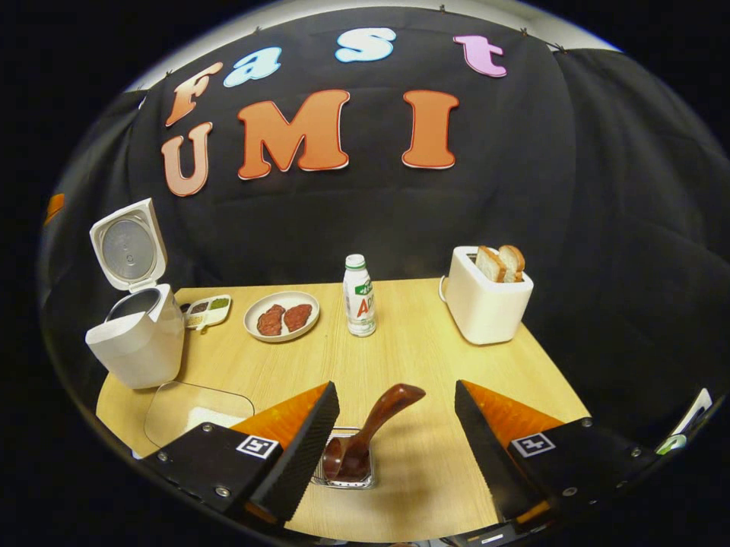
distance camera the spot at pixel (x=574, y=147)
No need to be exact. Depth: 50 centimetres.
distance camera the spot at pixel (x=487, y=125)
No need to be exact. Depth: 53 centimetres.
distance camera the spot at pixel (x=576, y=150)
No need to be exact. Depth: 50 centimetres.
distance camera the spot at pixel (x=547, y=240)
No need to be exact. Depth: 68 centimetres.
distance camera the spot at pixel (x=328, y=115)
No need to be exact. Depth: 56 centimetres.
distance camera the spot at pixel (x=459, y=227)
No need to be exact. Depth: 70 centimetres.
